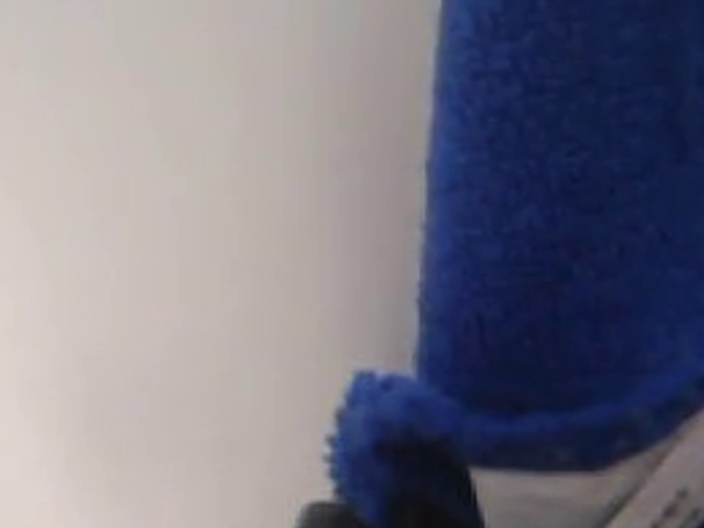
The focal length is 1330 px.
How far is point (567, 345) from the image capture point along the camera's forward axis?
123 mm

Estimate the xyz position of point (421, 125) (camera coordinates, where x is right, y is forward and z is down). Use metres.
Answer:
(0.008, 0.151, -0.016)

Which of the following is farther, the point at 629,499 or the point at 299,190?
the point at 299,190

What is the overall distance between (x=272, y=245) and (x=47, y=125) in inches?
1.15

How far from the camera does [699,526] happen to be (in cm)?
12.9

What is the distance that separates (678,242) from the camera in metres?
0.125

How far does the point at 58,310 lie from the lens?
155 millimetres

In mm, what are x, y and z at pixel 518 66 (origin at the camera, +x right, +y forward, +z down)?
(16, 125, -19)

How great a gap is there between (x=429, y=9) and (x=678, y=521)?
0.203 ft

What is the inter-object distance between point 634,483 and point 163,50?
0.071 metres

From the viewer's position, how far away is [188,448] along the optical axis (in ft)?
0.510

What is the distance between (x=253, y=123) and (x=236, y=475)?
0.041 metres

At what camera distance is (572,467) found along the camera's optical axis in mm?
119

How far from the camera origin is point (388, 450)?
0.392 ft

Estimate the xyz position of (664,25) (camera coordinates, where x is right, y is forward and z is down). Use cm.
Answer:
(3.0, 12.6, -2.3)

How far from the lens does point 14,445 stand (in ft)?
0.515

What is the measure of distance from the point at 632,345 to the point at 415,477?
2.4 cm

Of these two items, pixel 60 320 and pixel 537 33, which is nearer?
pixel 537 33

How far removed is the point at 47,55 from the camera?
15.3 cm

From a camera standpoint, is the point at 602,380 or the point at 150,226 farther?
the point at 150,226
